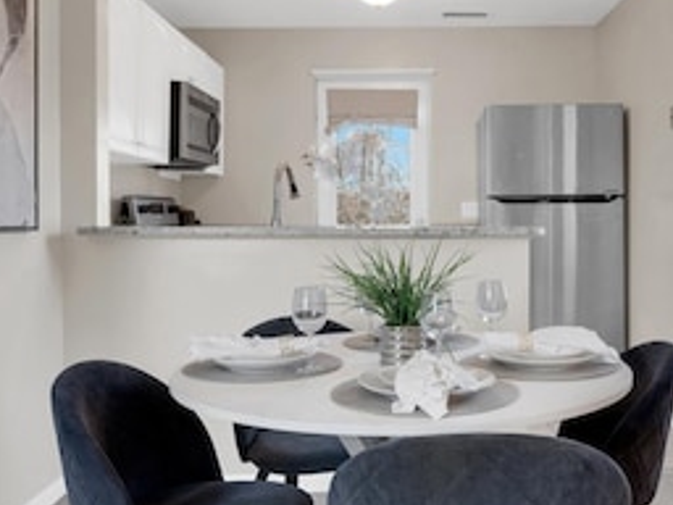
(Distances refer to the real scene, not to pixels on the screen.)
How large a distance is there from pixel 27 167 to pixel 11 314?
1.63ft

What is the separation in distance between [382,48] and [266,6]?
870 mm

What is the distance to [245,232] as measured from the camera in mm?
2972

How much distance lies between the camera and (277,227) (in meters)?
2.99

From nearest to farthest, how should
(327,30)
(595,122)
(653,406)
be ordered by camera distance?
1. (653,406)
2. (595,122)
3. (327,30)

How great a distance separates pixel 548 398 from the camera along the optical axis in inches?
56.0

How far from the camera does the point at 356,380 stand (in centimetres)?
162

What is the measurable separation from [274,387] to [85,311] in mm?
1709

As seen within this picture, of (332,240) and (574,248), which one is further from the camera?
(574,248)

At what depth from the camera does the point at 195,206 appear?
17.7 feet

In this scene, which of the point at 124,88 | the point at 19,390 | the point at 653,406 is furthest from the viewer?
the point at 124,88

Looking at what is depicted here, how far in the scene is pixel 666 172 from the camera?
12.2 ft

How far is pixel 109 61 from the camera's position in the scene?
3.22m

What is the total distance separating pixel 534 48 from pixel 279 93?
1.76 meters

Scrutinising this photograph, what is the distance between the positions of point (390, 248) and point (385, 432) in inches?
68.1

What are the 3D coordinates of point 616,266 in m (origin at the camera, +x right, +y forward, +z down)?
(1.67, 4.33, 0.08)

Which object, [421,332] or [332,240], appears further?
[332,240]

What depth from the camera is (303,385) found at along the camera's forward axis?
1601mm

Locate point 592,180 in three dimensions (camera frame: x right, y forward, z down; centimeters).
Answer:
(152, 430, -43)

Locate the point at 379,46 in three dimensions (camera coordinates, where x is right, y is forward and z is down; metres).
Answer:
(0.32, 5.15, -1.40)

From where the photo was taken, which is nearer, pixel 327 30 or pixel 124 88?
pixel 124 88

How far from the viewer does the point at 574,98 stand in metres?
5.04

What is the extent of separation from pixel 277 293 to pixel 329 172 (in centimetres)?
51
